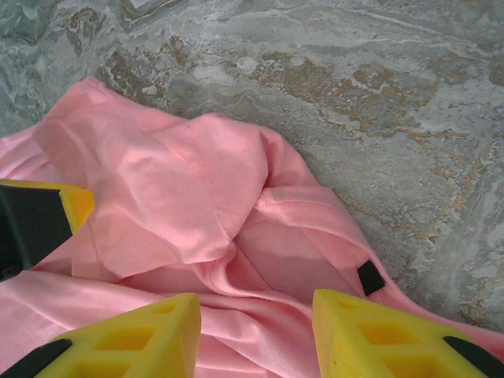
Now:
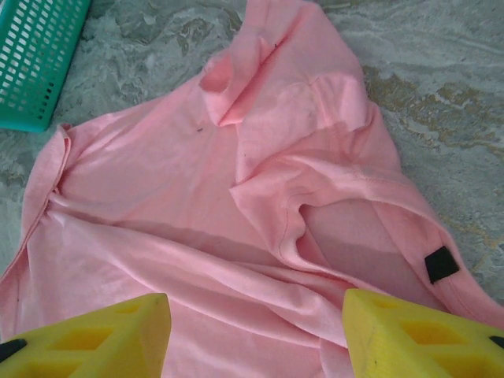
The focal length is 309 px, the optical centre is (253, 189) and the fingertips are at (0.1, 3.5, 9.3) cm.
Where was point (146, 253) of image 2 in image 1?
[70, 299]
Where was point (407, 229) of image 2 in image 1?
[334, 244]
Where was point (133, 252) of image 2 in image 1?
[55, 299]
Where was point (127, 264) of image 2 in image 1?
[52, 313]
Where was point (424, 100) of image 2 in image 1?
[341, 86]
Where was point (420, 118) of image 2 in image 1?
[339, 107]
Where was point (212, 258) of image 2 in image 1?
[142, 294]
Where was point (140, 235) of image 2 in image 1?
[61, 278]
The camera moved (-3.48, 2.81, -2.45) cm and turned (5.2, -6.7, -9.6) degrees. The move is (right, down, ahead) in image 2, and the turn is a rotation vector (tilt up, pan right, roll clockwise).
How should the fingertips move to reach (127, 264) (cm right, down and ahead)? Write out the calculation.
In image 1: (52, 313)
Lens distortion: small
Corrected for the turn = (52, 313) rotated by (-5.2, 6.7, 9.6) degrees = (75, 305)
Disparity in x = 75 - 127 = -52 px
Pixels from centre = 75 - 253 = -178 px
Depth = (focal length * move right - pixels from centre * move ahead) / disparity = (309 * (-3.48) - (-178) * (-2.45)) / (-52) = (-1075.32 - 436.1) / (-52) = -1511.42 / (-52) = 29.1 cm
Right of the camera = (x - centre x) * depth / focal length = (127 - 253) * 29.1 / 309 = -11.9 cm
Down from the camera = (y - centre y) * depth / focal length = (264 - 189) * 29.1 / 309 = 7.1 cm
From the fingertips = (right, down, depth) - fingertips = (-11.9, 7.1, 29.1) - (0.1, 3.5, 9.3) = (-12.0, 3.6, 19.8) cm
If I closed now, would that point be between the fingertips? no
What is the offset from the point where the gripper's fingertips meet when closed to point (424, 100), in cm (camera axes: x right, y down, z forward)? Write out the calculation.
In image 1: (341, 86)
Lens distortion: small
Corrected for the turn = (341, 86) rotated by (-5.2, 6.7, 9.6) degrees = (393, 132)
Disparity in y = 132 - 100 = 32 px
Pixels from centre = 132 - 189 = -57 px
Depth = (focal length * move down - pixels from centre * move ahead) / disparity = (309 * 2.81 - (-57) * (-2.45)) / 32 = (868.29 - 139.65) / 32 = 728.64 / 32 = 22.8 cm
Right of the camera ~ 12.8 cm
Down from the camera ~ -6.7 cm
From the fingertips = (right, down, depth) - fingertips = (12.8, -6.7, 22.8) - (0.1, 3.5, 9.3) = (12.7, -10.2, 13.5) cm
If I closed now, would that point be between the fingertips? no
